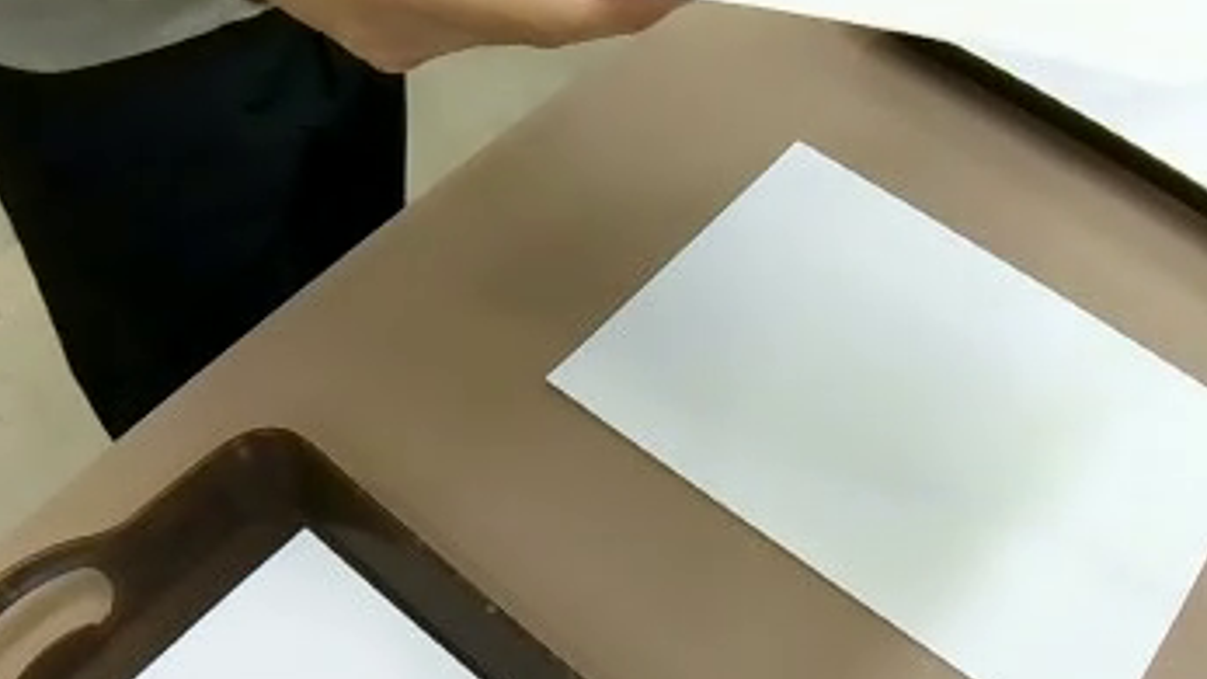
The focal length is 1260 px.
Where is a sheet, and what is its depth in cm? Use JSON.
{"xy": [982, 461], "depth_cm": 56.6}
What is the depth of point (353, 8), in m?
0.346
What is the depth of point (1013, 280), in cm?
62.9
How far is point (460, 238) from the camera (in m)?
0.630
